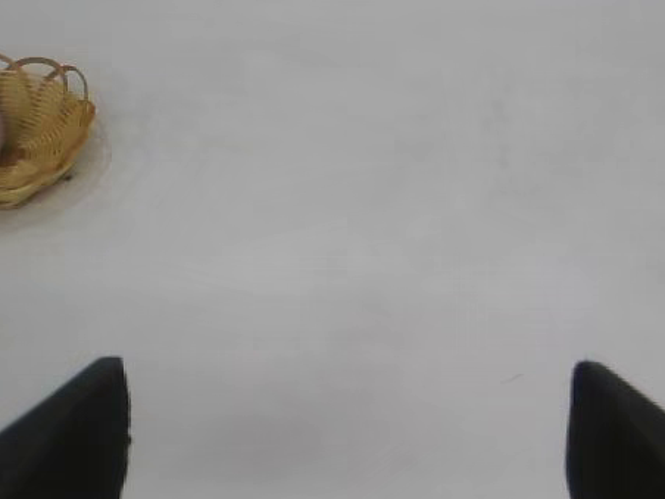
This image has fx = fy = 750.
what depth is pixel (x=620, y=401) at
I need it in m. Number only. 0.105
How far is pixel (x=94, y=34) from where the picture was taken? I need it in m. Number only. 0.552
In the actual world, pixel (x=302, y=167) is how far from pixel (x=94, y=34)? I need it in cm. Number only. 21.3
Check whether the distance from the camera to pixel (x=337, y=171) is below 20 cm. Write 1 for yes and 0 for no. 0
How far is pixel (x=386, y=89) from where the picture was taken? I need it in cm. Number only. 49.8
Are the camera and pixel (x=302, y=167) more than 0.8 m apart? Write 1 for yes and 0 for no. 0
